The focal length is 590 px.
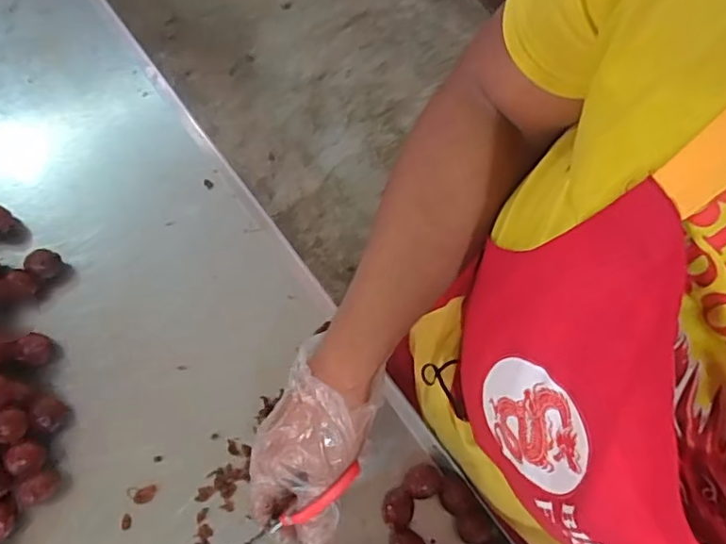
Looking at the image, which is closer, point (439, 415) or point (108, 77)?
point (439, 415)

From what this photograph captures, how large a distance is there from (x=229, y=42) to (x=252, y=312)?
4.465ft

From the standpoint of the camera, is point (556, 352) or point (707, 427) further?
point (556, 352)

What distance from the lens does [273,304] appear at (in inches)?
26.36

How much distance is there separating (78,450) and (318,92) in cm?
133.6

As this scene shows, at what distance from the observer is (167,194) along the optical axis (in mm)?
724

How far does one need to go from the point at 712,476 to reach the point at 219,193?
590 mm

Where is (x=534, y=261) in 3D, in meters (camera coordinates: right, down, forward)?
(0.104, -0.006, 0.356)

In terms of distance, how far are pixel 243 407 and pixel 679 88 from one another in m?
0.521

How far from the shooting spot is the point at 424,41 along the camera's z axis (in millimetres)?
1779

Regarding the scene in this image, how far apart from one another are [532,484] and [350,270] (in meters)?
1.188

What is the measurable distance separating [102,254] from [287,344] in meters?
0.246

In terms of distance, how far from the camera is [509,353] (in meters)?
0.385

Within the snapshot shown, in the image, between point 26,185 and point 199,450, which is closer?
point 199,450

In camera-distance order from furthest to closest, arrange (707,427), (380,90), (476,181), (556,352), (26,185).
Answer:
(380,90) → (26,185) → (476,181) → (556,352) → (707,427)

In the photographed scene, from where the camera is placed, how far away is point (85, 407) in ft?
2.089

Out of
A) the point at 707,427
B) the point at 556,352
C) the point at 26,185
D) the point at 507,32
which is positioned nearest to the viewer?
the point at 707,427

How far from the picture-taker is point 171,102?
76.0 cm

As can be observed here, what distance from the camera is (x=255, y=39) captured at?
1.770m

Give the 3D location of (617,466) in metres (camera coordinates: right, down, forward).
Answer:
(0.128, 0.098, 0.292)

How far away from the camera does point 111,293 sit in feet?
2.220

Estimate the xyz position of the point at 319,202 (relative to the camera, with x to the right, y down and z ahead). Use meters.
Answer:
(-0.122, -0.194, 1.632)

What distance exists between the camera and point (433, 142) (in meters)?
0.440
